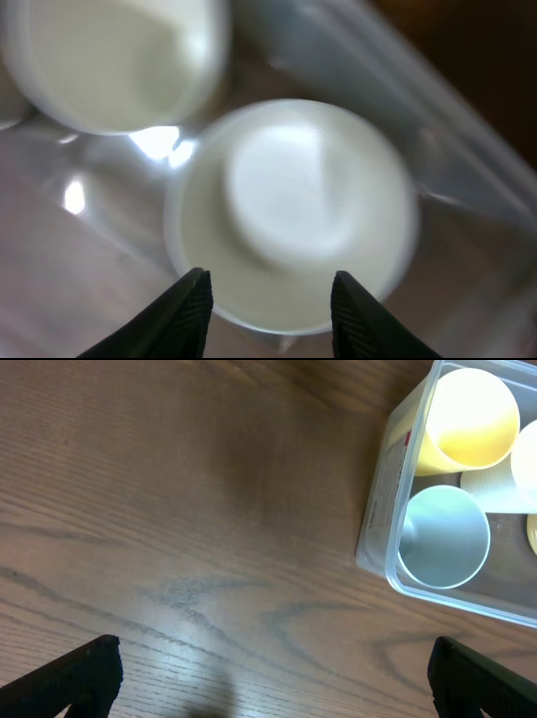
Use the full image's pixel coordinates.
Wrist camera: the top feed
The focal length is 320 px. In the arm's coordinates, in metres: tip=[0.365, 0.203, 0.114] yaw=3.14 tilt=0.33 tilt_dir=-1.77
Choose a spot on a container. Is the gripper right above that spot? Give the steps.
Container: pixel (479, 169)
Going straight down, the gripper lands at: (257, 218)
Gap right in the picture ~ 0.154 m
Gap up in the picture ~ 0.027 m
Picture right, in the arm's axes = (cos(yaw), sin(yaw)) = (cos(3.14), sin(3.14)) = (-1.000, 0.002)
Picture up, in the arm's axes = (-sin(yaw), cos(yaw)) = (-0.002, -1.000)
Move = gap right * picture right + gap up * picture up = 0.154 * (-1.000, 0.002) + 0.027 * (-0.002, -1.000) = (-0.154, -0.027) m
Goal = tip + move = (0.365, 0.203) + (-0.154, -0.027) = (0.211, 0.176) m
Distance to move = sqrt((-0.154)**2 + (-0.027)**2) = 0.156 m
Lined up (within 0.02 m)? 0.156 >= 0.02, so no
